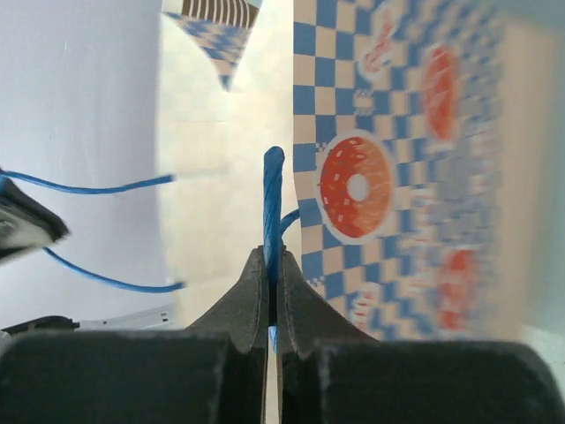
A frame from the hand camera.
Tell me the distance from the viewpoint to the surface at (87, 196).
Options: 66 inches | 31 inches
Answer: 31 inches
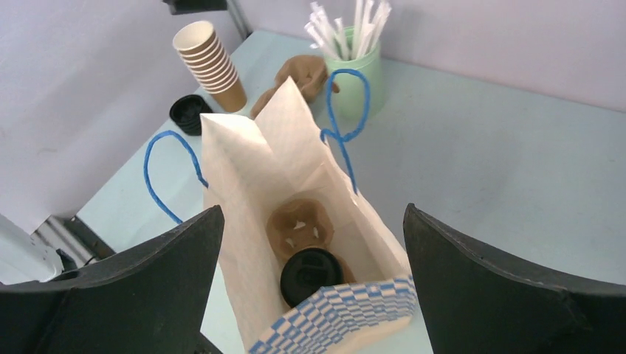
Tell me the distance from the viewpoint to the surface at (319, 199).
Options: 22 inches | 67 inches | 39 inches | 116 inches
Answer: 22 inches
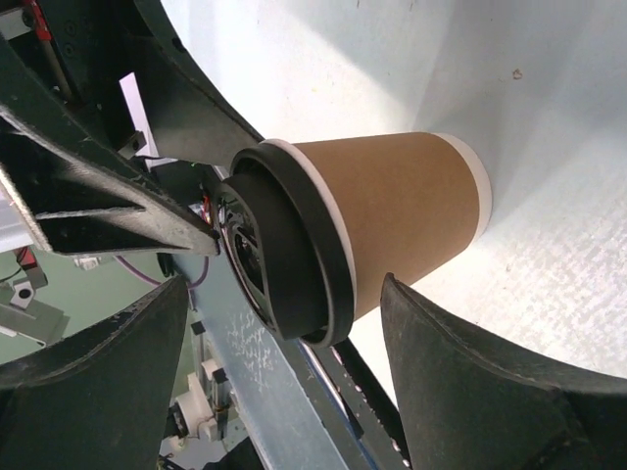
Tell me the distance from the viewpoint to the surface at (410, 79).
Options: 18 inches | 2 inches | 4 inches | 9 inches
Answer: 9 inches
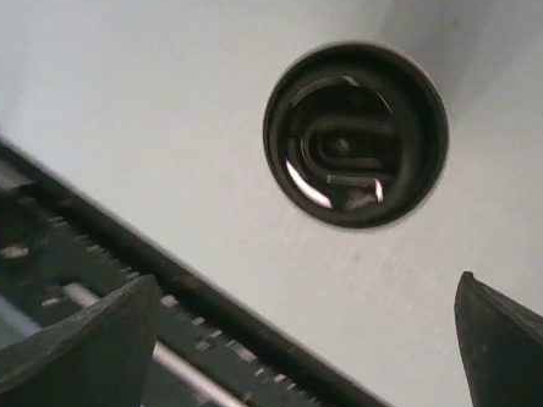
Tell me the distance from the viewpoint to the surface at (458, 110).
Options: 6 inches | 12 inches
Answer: 12 inches
